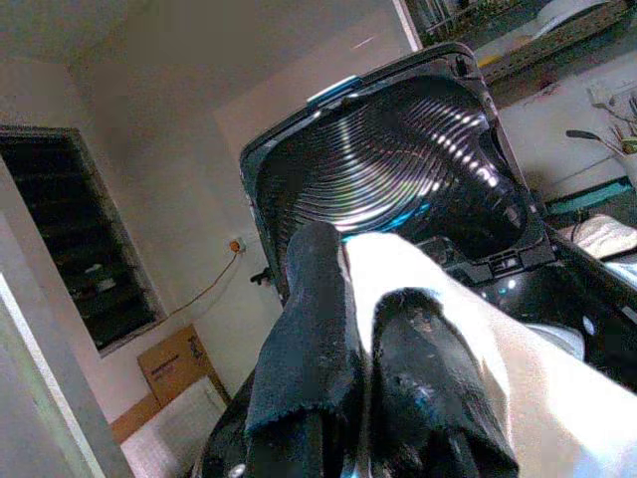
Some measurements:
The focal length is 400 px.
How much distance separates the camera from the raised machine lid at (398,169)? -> roughly 28.8 inches
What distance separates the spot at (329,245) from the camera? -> roughly 3.3 inches
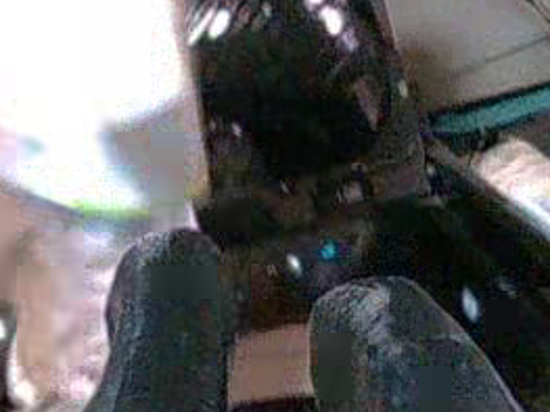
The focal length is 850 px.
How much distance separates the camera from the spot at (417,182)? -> roughly 29.3 inches
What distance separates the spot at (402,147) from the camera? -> roughly 29.1 inches
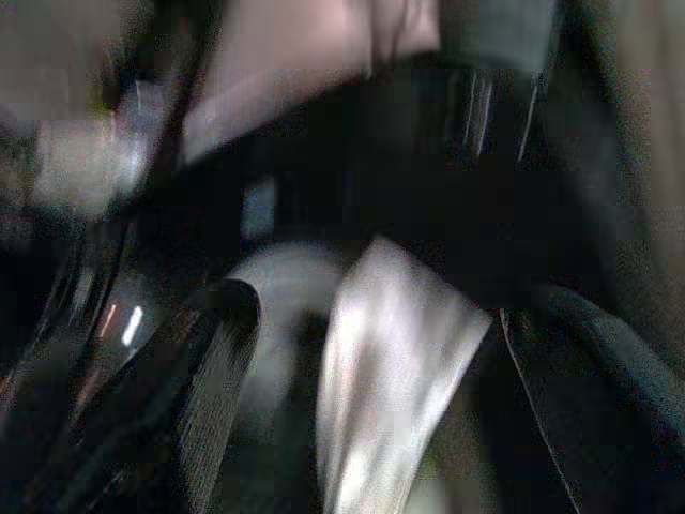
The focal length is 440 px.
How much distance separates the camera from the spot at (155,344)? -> roughly 2.8 inches
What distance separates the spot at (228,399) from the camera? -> roughly 3.3 inches
